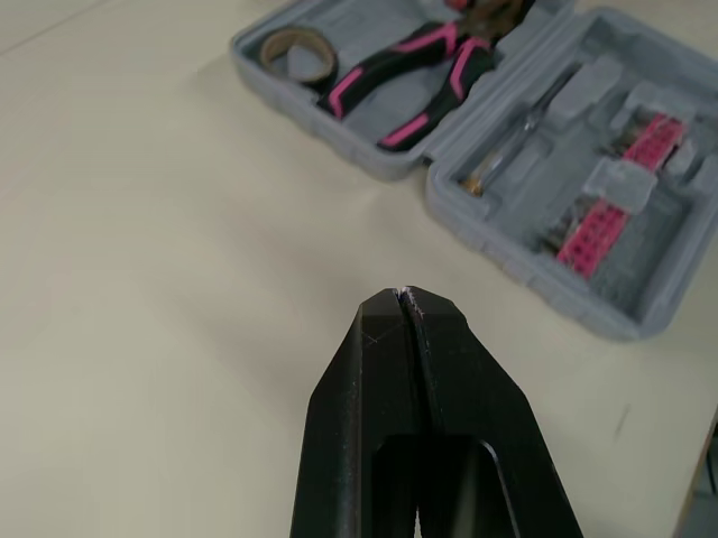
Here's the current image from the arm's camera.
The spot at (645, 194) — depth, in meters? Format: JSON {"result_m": 0.209}
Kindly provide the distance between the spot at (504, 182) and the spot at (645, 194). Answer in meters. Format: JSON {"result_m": 0.068}
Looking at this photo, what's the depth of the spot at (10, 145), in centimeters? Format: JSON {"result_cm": 20.2}
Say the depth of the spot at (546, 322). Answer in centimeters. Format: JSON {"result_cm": 18.7}
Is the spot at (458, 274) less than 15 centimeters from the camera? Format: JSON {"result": false}
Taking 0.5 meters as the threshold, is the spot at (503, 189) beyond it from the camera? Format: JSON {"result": false}
